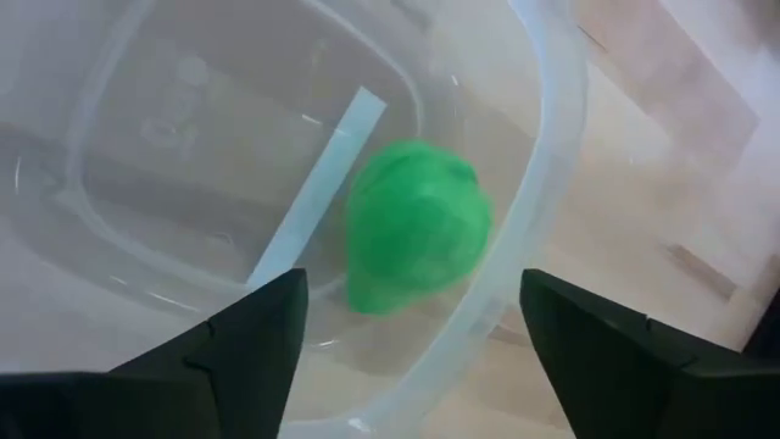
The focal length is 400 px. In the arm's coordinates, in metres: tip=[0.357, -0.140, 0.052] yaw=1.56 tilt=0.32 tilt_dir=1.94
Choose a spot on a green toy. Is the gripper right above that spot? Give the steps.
Green toy: at (416, 232)
Spot straight below the gripper: (387, 249)
Gap right in the image ≈ 0.010 m
Gap up in the image ≈ 0.006 m
Image right, in the arm's axes = (cos(yaw), sin(yaw)) = (cos(1.56), sin(1.56)) = (0.011, 1.000)
Image up, in the arm's axes = (-sin(yaw), cos(yaw)) = (-1.000, 0.011)
Move = gap right × image right + gap up × image up = 0.010 × (0.011, 1.000) + 0.006 × (-1.000, 0.011) = (-0.006, 0.010) m
Target = tip + move = (0.357, -0.140) + (-0.006, 0.010) = (0.351, -0.130) m
Length of the move = √((-0.006)² + 0.010²) = 0.012 m
Lined up (within 0.02 m)? 0.012 < 0.02, so yes
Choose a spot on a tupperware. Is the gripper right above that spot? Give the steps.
Tupperware: at (535, 183)
Spot straight below the gripper: (387, 249)
Gap right in the image ≈ 0.092 m
Gap up in the image ≈ 0.014 m
Image right, in the arm's axes = (cos(yaw), sin(yaw)) = (cos(1.56), sin(1.56)) = (0.011, 1.000)
Image up, in the arm's axes = (-sin(yaw), cos(yaw)) = (-1.000, 0.011)
Move = gap right × image right + gap up × image up = 0.092 × (0.011, 1.000) + 0.014 × (-1.000, 0.011) = (-0.013, 0.092) m
Target = tip + move = (0.357, -0.140) + (-0.013, 0.092) = (0.344, -0.048) m
Length of the move = √((-0.013)² + 0.092²) = 0.093 m
Lined up (within 0.02 m)? 0.093 ≥ 0.02, so no
